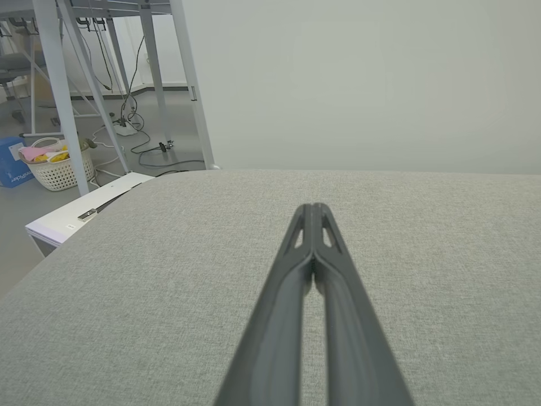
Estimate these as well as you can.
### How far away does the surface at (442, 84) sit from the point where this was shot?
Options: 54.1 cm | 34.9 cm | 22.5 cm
54.1 cm

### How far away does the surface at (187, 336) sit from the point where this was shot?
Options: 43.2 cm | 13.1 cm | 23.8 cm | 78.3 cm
23.8 cm

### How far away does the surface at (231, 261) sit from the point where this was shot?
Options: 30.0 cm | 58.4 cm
30.0 cm

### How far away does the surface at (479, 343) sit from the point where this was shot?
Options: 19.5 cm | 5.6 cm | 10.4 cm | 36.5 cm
19.5 cm

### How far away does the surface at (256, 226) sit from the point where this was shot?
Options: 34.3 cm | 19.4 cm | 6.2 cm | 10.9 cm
34.3 cm

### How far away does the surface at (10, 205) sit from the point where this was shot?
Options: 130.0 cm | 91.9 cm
130.0 cm

